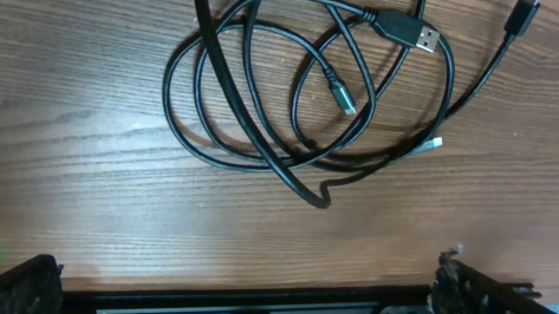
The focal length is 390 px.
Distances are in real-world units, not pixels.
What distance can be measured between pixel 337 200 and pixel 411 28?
172mm

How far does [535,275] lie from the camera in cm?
54.4

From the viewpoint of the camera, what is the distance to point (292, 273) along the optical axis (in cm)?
40.9

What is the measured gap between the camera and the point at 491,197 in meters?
0.400

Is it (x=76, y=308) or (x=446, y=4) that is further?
(x=76, y=308)

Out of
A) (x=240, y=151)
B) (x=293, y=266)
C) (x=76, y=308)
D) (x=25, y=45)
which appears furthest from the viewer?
(x=293, y=266)

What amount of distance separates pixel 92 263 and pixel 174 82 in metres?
0.197

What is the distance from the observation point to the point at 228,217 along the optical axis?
331mm

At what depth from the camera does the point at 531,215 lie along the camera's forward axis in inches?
17.30

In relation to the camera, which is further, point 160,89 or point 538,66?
point 538,66

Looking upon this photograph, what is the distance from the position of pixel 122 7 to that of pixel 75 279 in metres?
0.257

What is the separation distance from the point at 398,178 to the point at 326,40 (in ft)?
0.536

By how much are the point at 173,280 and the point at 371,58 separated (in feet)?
0.894

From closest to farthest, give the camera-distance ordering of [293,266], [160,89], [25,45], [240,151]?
[25,45], [160,89], [240,151], [293,266]

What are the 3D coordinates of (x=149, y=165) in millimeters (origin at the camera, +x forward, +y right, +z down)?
(276, -96, 6)

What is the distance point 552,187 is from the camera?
412mm

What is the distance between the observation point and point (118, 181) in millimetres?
278

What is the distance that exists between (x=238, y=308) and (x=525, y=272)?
0.385 m

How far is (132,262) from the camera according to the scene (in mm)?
342

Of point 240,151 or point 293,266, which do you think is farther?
point 293,266

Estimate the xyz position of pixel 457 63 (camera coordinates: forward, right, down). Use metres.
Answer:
(0.280, 0.126, -0.067)

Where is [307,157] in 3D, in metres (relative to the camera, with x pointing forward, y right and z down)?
(0.284, 0.020, 0.000)

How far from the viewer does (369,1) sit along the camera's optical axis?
23.4 centimetres
